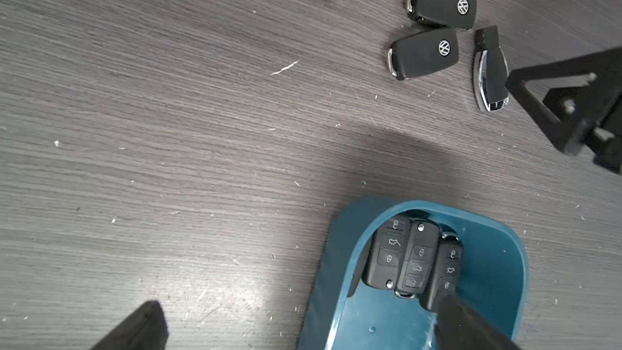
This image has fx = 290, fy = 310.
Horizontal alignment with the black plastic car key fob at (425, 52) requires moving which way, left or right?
right
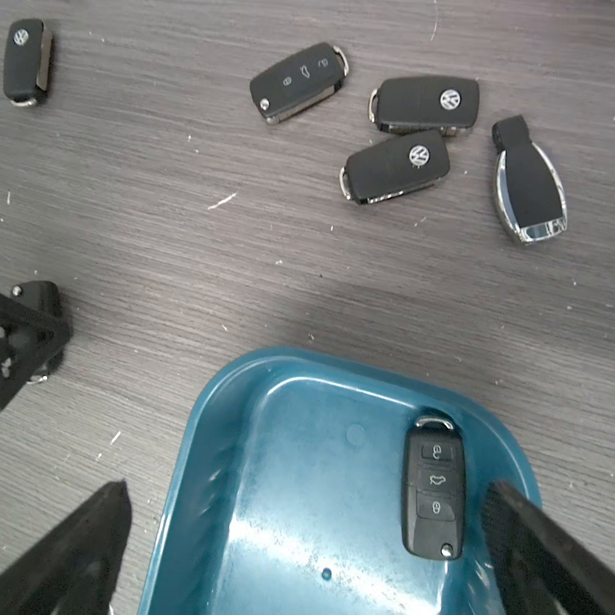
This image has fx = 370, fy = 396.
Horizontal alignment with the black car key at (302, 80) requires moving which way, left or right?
left
